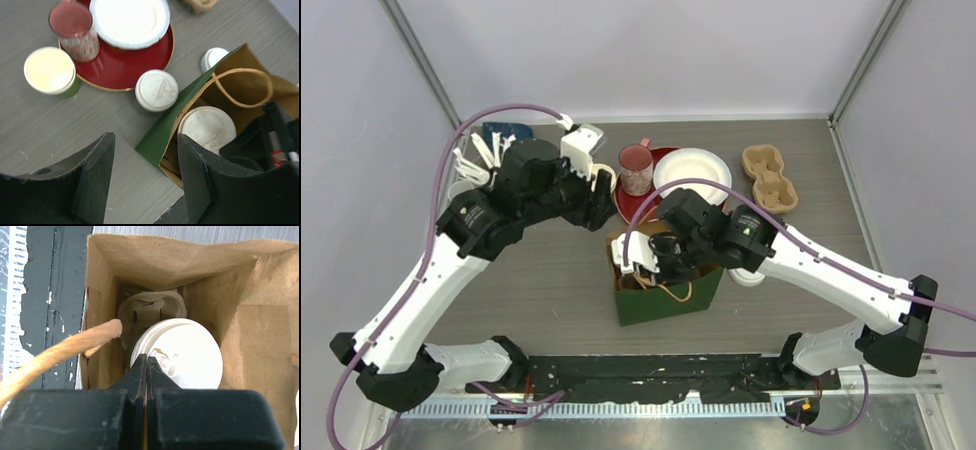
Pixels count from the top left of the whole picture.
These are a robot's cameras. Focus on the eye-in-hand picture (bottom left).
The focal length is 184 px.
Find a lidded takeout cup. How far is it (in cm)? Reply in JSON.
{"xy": [182, 349], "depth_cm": 15.6}
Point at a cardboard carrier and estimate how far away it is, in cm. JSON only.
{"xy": [152, 306], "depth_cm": 29.4}
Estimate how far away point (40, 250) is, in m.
0.309
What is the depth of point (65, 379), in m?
0.356
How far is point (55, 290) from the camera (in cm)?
32.6
